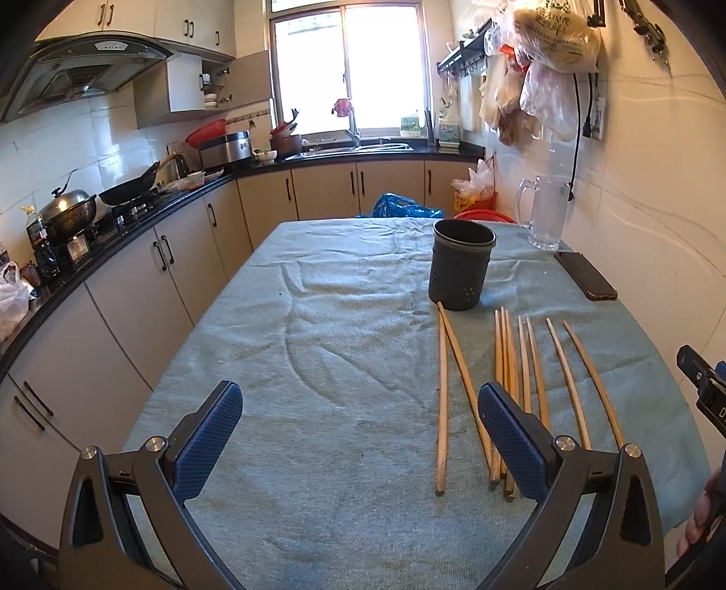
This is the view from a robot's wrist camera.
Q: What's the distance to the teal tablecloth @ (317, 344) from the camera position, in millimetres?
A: about 319 millimetres
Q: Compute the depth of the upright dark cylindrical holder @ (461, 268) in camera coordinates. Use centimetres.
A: about 32.0 centimetres
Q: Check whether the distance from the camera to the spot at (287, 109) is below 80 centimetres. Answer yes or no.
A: no
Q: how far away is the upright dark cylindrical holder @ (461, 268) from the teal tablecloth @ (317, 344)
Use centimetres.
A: about 19.4 centimetres
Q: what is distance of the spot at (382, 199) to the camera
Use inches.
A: about 40.5 inches
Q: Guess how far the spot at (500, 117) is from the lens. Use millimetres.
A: about 830 millimetres
